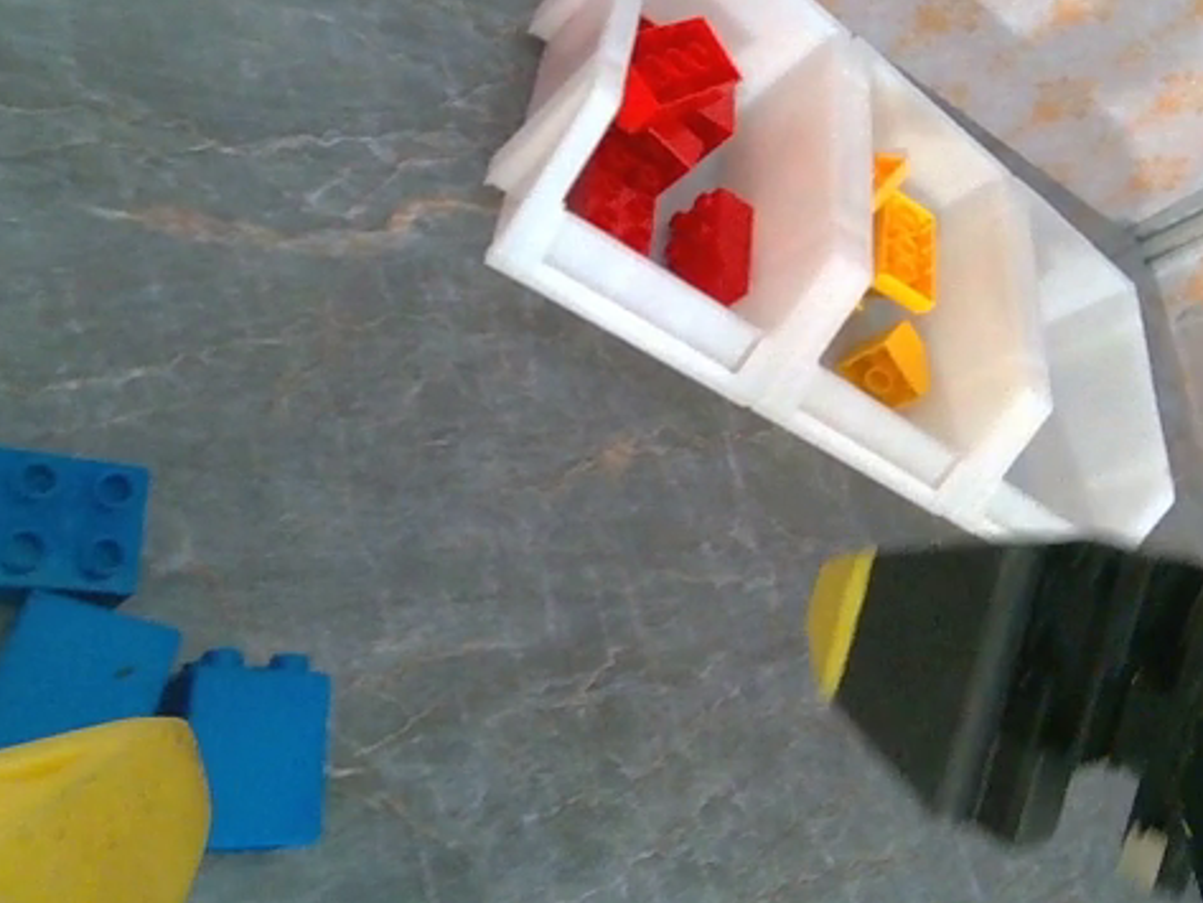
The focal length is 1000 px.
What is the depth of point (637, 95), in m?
0.375
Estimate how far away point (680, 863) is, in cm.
32.6
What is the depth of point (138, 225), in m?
0.286
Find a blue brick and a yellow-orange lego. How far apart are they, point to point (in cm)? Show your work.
Blue brick: pixel (260, 721), depth ≈ 22.9 cm
Yellow-orange lego: pixel (886, 367), depth ≈ 46.4 cm
Difference in the image plane ≈ 21.3 cm
Depth difference = 46.4 − 22.9 = 23.5 cm
Total distance = √(difference in the image plane² + depth difference²) = √(21.3² + 23.5²) = 31.7 cm
